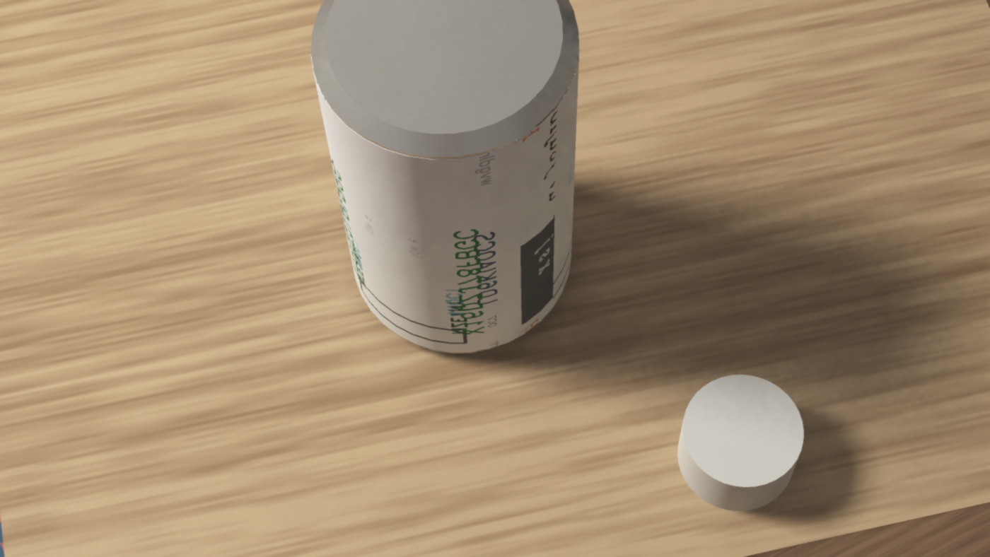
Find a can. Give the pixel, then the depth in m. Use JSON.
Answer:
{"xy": [452, 160], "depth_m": 0.423}

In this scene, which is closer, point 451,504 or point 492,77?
point 492,77

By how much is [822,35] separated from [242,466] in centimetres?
23.2

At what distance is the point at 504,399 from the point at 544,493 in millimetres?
32

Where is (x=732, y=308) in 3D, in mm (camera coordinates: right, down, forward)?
(71, 9, 533)

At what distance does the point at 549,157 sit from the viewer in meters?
0.445

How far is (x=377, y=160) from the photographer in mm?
432

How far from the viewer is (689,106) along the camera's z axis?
1.854 ft

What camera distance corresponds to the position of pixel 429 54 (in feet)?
1.411

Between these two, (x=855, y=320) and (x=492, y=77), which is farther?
(x=855, y=320)

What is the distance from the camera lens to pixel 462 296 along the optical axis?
489 millimetres

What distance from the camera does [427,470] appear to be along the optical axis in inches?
20.16

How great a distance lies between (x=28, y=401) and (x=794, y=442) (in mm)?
223

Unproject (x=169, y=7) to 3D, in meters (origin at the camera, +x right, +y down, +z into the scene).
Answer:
(-0.107, -0.089, 0.586)

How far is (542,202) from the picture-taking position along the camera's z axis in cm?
46.2

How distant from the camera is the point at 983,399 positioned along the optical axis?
51.8 centimetres

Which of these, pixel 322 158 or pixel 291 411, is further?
pixel 322 158

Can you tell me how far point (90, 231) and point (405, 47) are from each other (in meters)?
0.162
